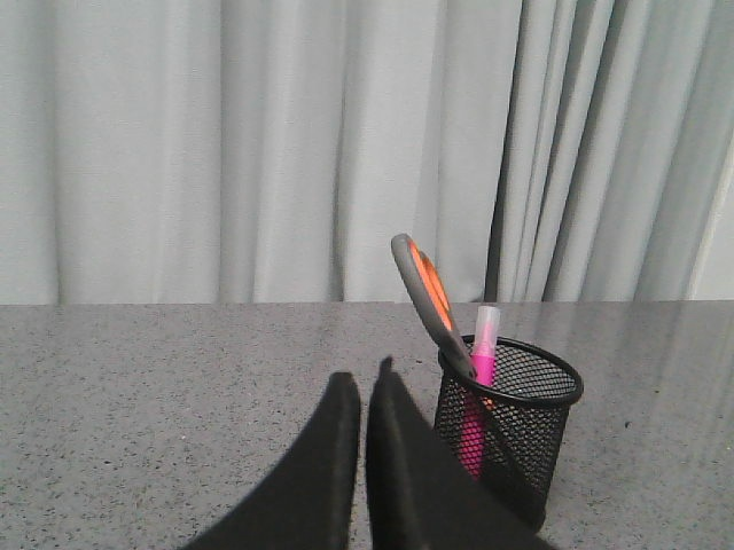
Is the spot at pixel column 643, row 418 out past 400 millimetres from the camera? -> yes
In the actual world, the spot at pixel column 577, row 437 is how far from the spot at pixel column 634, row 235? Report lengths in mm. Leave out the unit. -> 507
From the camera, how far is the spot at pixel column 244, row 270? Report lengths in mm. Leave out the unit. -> 654
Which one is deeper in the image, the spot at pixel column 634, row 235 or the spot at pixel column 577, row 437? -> spot at pixel column 634, row 235
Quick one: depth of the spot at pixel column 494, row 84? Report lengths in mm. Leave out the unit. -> 721
